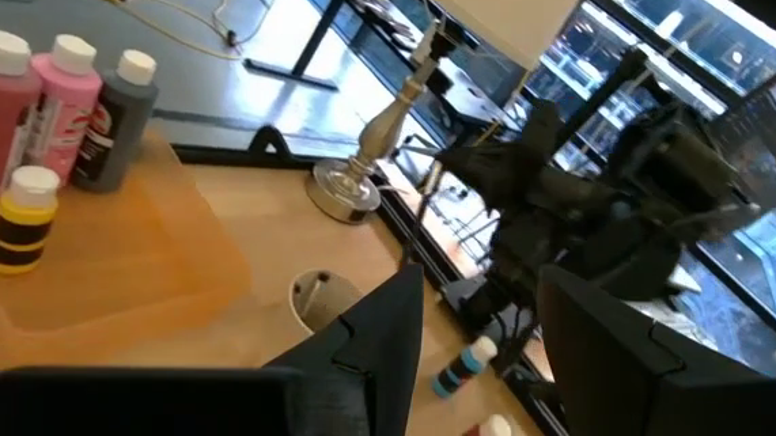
How far is the yellow bottle in front of your fingers, counting only the direction they point?
8.6 inches
Tell me which way, left or right, the TCP should go for the yellow bottle.
left
